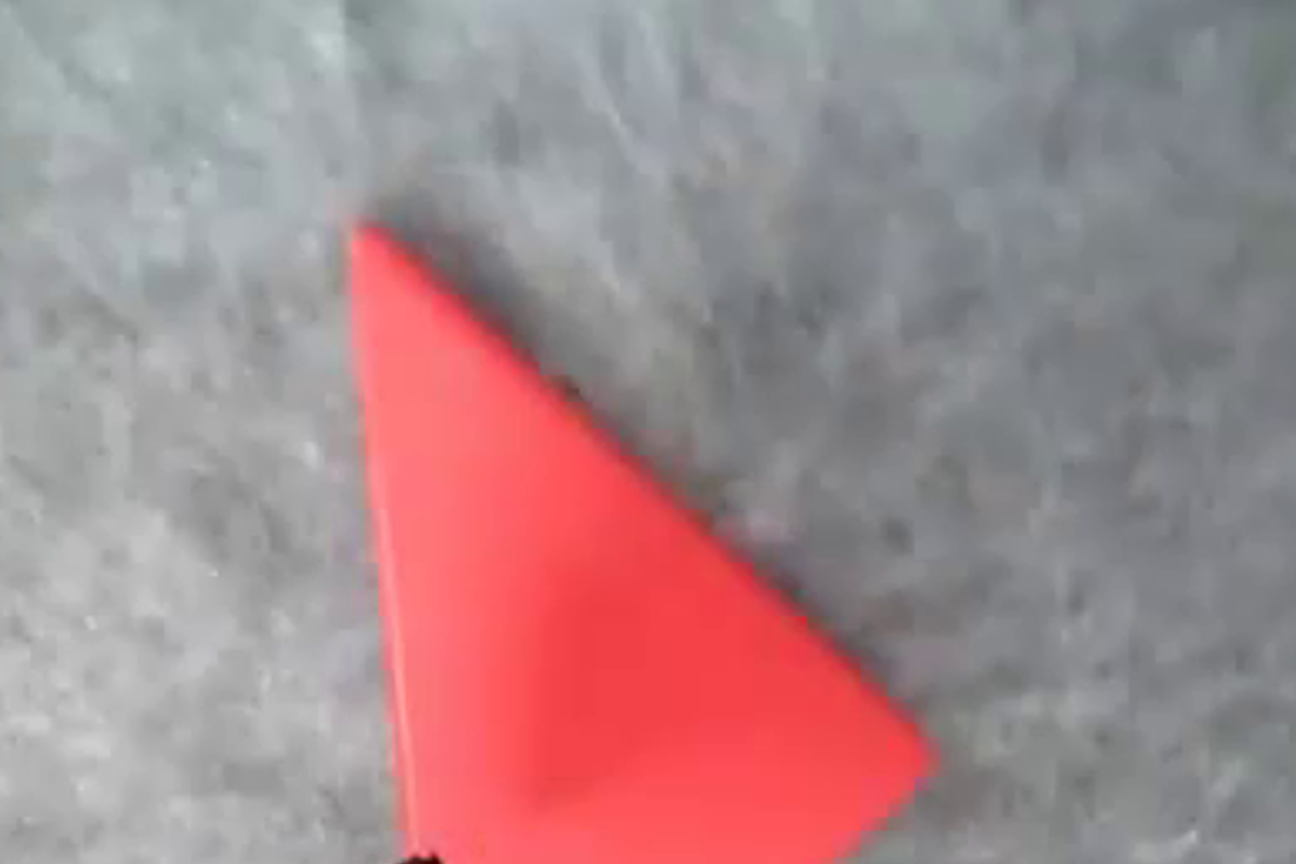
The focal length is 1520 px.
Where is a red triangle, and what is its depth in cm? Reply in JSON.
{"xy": [641, 751], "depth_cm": 14.7}
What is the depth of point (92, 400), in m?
0.134
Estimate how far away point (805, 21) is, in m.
0.126
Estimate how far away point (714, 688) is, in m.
0.145
